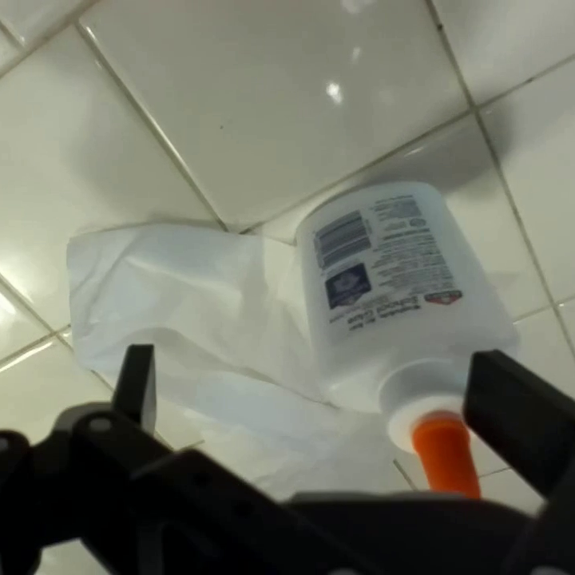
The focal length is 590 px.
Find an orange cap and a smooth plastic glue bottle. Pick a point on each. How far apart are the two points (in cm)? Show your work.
Orange cap: at (439, 432), depth ≈ 17.7 cm
Smooth plastic glue bottle: at (407, 312), depth ≈ 19.4 cm
Offset across the image ≈ 3.6 cm
Depth offset = 19.4 - 17.7 = 1.7 cm
Distance = sqrt(offset across the image^2 + depth offset^2) = sqrt(3.6^2 + 1.7^2) = 4.0 cm
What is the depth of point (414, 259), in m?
0.210
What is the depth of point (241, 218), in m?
0.271
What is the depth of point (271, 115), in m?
0.241
